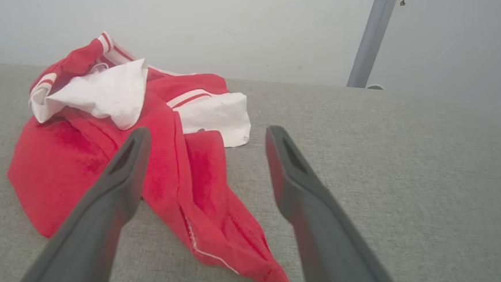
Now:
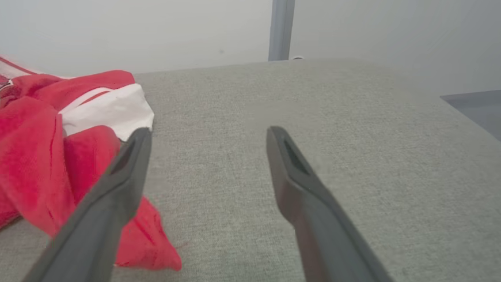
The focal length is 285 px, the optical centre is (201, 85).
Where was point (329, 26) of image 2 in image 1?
[418, 59]
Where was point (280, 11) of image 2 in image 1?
[368, 36]
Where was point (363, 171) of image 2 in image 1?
[469, 228]
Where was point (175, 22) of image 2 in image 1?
[258, 32]
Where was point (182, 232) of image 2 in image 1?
[284, 250]
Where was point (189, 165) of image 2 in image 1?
hidden
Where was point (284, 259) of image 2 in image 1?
out of view
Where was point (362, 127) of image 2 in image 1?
[467, 180]
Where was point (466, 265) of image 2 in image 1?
out of view
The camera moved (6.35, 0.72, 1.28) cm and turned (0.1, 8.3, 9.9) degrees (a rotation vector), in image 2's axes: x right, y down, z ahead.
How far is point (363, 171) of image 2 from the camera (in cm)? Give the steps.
In image 1: (469, 228)
Lens distortion: too large to triangulate
Depth by eye: about 23.5 cm
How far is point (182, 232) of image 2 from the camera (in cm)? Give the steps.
In image 1: (284, 250)
Lens distortion: small
Corrected for the turn = (284, 250) rotated by (-0.1, -8.3, -9.9) degrees = (267, 232)
Parallax in x = 267 - 182 = 85 px
Pixels from centre = 267 - 201 = 66 px
Depth = (focal length * move right - pixels from centre * move ahead) / parallax = (285 * 6.35 - 66 * 1.28) / 85 = (1809.75 - 84.48) / 85 = 1725.27 / 85 = 20.3 cm
